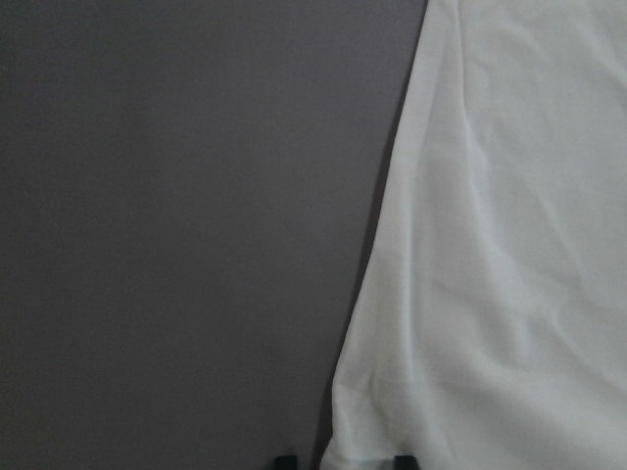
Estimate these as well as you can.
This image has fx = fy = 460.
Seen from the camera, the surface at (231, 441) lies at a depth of 5.9 in.
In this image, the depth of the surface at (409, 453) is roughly 5.9 in.
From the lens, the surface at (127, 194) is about 5.9 in away.
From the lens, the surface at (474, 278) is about 6.2 in away.
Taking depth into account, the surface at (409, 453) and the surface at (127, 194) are 5.0 in apart.
